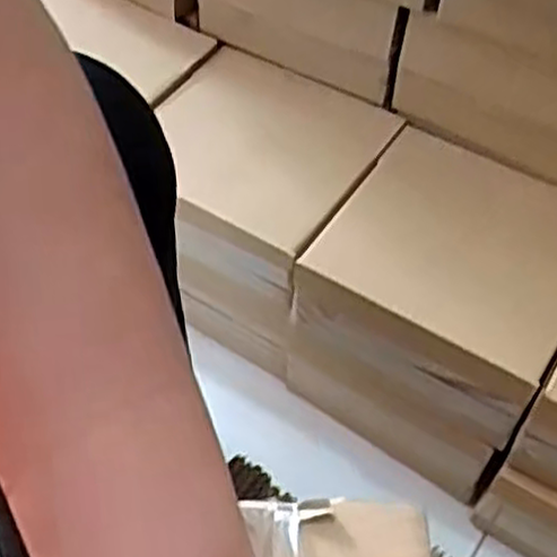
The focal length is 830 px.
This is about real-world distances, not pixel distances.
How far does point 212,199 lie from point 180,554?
0.492 meters

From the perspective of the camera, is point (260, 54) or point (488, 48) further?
point (260, 54)

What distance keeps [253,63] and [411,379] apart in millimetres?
329

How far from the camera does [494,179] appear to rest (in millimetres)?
697

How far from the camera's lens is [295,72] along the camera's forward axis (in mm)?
765

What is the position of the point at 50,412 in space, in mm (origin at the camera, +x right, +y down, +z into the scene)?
(-59, 35, 213)

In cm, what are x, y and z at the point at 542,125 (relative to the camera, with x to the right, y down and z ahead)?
(20.9, -12.1, 67.2)

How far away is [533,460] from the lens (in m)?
0.643

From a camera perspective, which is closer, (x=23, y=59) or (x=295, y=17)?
(x=23, y=59)

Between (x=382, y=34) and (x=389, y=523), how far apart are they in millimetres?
501

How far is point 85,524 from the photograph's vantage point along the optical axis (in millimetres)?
210

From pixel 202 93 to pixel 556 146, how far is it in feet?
1.027

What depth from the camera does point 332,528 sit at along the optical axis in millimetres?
283

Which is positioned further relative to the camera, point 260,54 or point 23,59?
point 260,54

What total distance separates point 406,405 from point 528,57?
0.299 m

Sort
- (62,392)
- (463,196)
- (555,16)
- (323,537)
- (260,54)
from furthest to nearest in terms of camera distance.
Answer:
(260,54) → (463,196) → (555,16) → (323,537) → (62,392)

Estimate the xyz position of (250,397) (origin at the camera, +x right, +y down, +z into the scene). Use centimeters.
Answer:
(-2.9, 12.1, 84.3)

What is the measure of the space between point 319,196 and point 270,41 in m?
0.175

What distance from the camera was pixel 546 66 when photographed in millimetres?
648

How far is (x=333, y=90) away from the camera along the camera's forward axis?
2.475 feet

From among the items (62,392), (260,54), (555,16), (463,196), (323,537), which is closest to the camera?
(62,392)

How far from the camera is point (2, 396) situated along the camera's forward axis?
21.6cm

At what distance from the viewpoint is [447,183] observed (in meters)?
0.697
